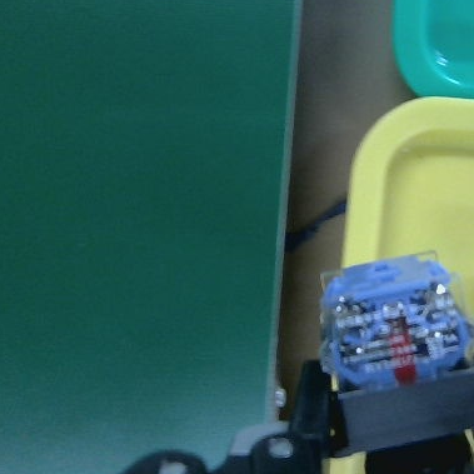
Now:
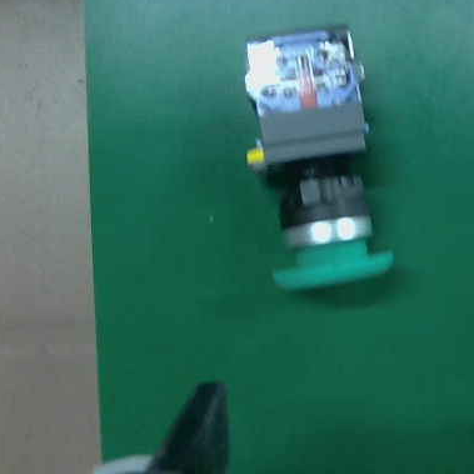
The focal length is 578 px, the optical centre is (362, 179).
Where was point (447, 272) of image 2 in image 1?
out of view
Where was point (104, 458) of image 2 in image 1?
out of view
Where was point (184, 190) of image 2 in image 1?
out of view
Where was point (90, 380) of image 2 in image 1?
out of view
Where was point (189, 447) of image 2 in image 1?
on the gripper
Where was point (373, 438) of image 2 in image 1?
out of view
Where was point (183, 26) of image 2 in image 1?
out of view
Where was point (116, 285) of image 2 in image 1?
out of view
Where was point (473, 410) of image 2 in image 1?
out of view
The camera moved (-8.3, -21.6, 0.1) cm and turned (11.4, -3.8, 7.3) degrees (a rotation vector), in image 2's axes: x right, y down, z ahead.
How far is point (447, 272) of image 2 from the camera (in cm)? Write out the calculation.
Same point in image 1: out of view, so can't triangulate
Estimated depth ~ 20.3 cm
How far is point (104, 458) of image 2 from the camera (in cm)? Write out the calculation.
Same point in image 1: out of view, so can't triangulate
Estimated depth ~ 19.0 cm
